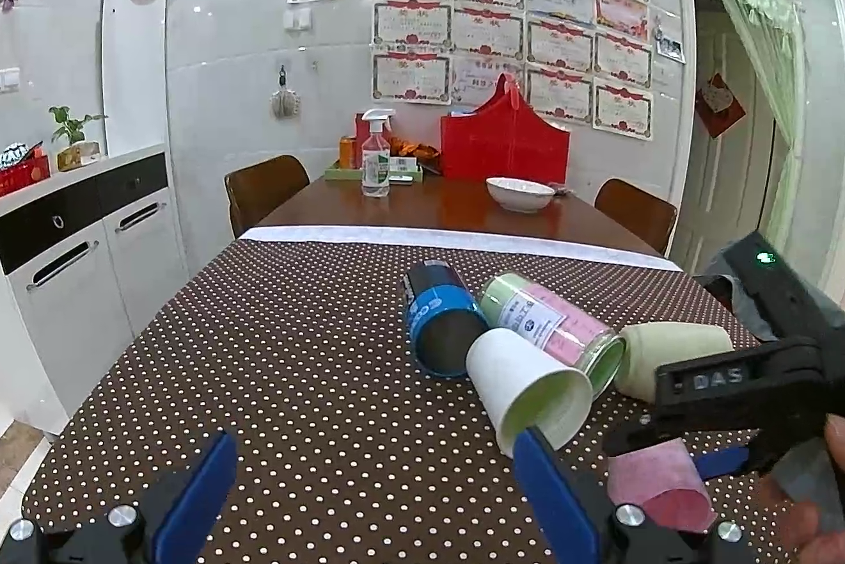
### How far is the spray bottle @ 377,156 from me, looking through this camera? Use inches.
The spray bottle @ 377,156 has a depth from the camera of 34.1 inches.

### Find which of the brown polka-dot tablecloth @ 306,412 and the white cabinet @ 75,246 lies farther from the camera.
Depth comparison of the brown polka-dot tablecloth @ 306,412 and the white cabinet @ 75,246: the farther is the white cabinet.

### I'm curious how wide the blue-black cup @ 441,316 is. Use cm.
To fit around the blue-black cup @ 441,316, the fingers should spread 6.2 centimetres.

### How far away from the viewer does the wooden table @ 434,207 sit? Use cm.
The wooden table @ 434,207 is at a depth of 82.4 centimetres.

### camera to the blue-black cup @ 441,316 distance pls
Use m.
The distance between the lens and the blue-black cup @ 441,316 is 0.306 metres.

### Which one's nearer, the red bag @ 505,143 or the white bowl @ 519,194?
Of the red bag @ 505,143 and the white bowl @ 519,194, the camera is closer to the white bowl.

